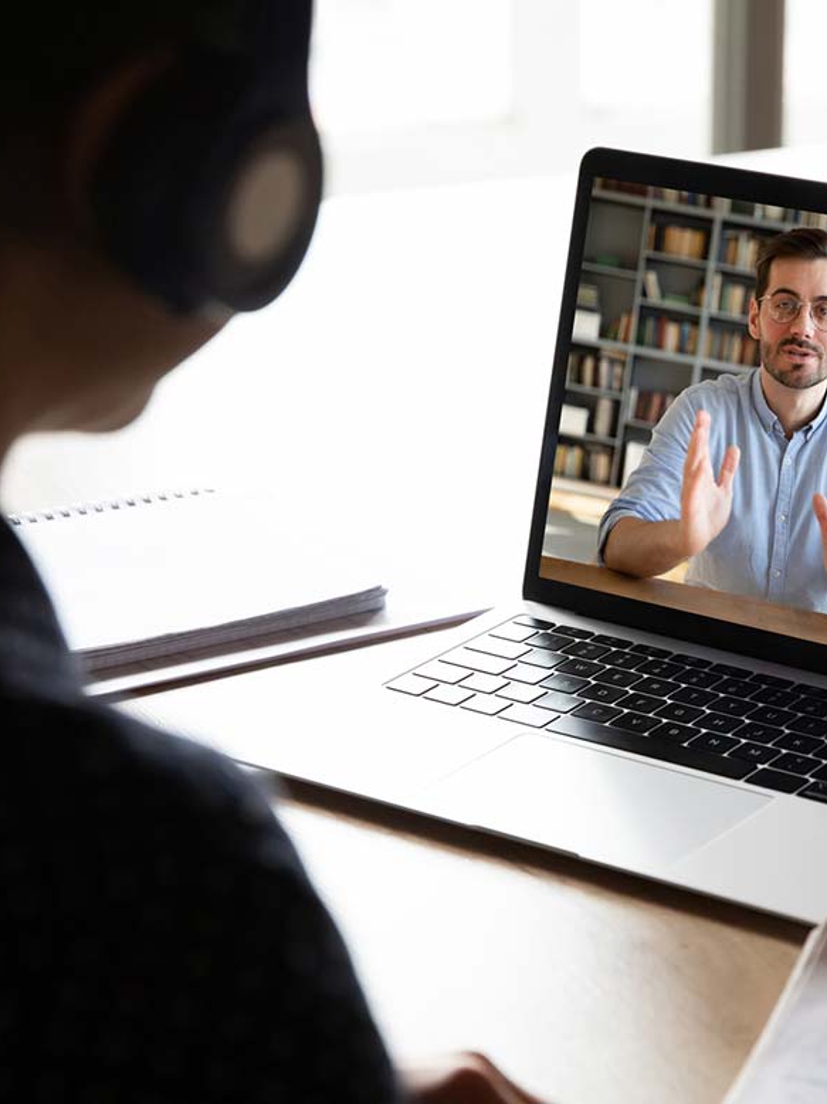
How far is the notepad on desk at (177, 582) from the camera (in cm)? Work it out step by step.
Edge pixels: (13, 519), (384, 604)
Physical size ≈ 21.5 cm
Apparent size = sqrt((384 - 13)^2 + (604 - 519)^2) = 381 px
Focal length ≈ 2060 px
Distance = focal length * physical size / apparent size = 2060 * 21.5 / 381 = 116.2 cm
